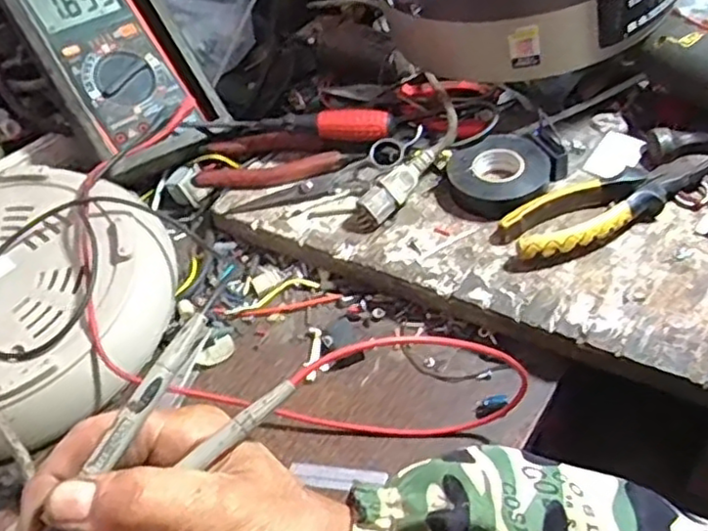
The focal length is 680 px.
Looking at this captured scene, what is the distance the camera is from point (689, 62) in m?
0.469

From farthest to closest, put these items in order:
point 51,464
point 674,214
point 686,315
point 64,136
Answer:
point 64,136 > point 674,214 > point 686,315 > point 51,464

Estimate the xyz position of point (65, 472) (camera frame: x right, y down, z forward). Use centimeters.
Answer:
(-10.7, 7.8, 26.3)

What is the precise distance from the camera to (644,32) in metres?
0.477

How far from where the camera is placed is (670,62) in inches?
18.95

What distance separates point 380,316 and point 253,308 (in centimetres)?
9.1

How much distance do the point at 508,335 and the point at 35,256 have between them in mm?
322

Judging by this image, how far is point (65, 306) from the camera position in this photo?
1.486ft

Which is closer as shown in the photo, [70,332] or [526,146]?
[70,332]

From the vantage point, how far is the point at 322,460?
40.7cm

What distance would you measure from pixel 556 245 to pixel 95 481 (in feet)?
0.976

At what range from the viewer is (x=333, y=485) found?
39.4 centimetres

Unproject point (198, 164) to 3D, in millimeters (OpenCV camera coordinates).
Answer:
(-126, -82, 574)

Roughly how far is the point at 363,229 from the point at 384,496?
0.748 feet

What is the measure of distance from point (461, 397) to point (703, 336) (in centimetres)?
15.0

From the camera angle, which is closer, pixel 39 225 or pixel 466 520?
pixel 466 520

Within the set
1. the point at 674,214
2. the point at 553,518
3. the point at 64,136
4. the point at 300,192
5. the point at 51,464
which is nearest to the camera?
the point at 51,464

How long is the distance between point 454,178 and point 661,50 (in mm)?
177

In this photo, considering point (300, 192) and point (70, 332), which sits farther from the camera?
point (300, 192)

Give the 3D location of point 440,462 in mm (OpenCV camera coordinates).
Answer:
(40, 91, 309)

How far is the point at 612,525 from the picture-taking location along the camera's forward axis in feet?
1.031

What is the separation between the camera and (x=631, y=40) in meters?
0.472

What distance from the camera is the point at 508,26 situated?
1.531ft
